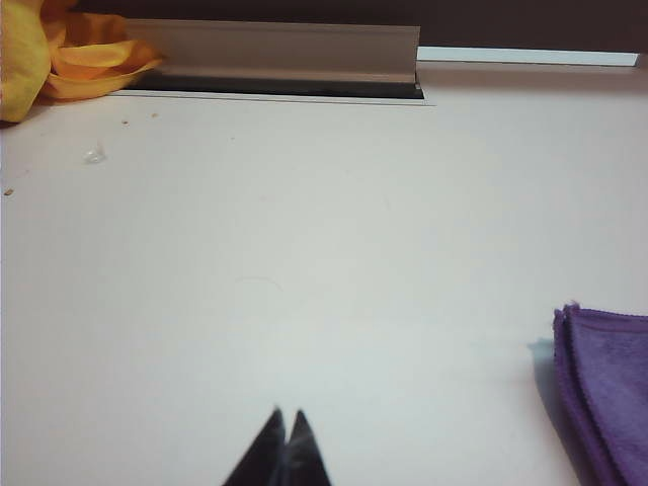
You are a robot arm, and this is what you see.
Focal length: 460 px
[INFO] lens-to-cloth at [601, 346] distance (cm): 23
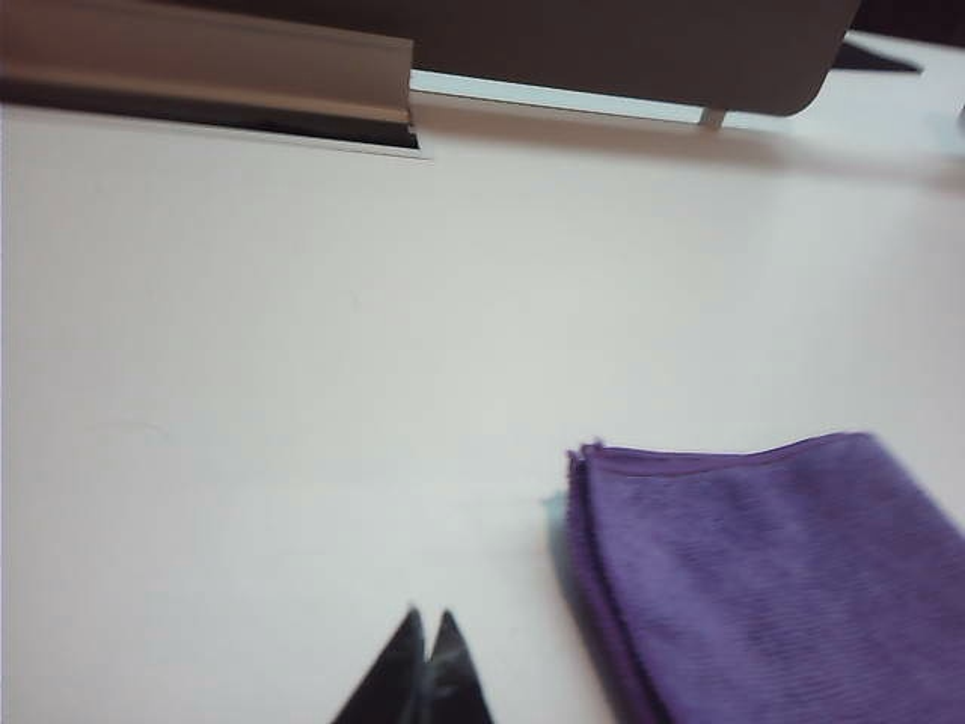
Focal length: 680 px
[INFO] lens-to-cloth at [781, 587] distance (cm): 24
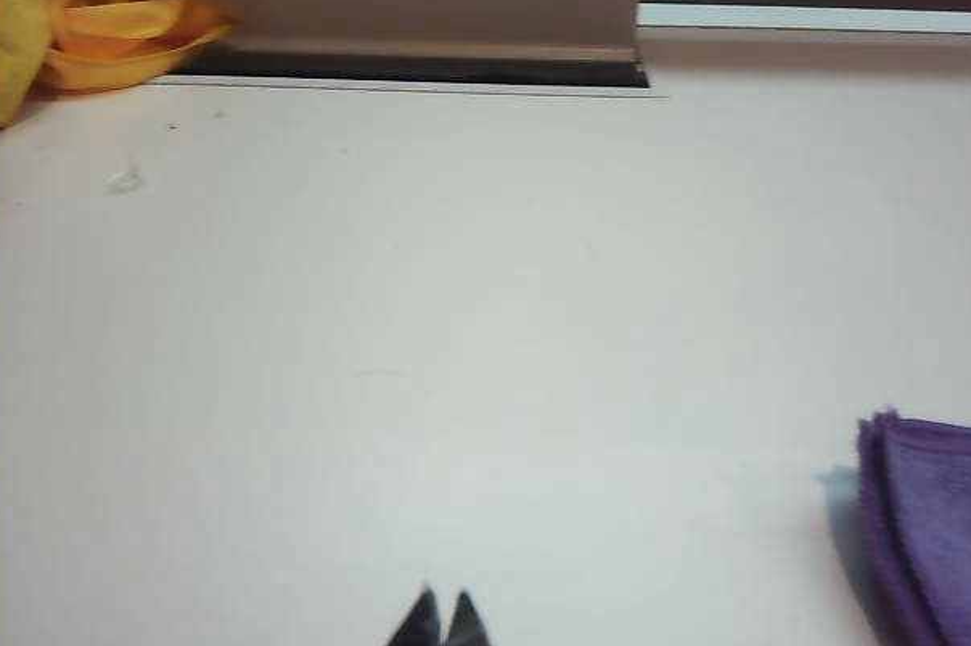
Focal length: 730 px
[INFO] lens-to-cloth at [939, 482] distance (cm): 23
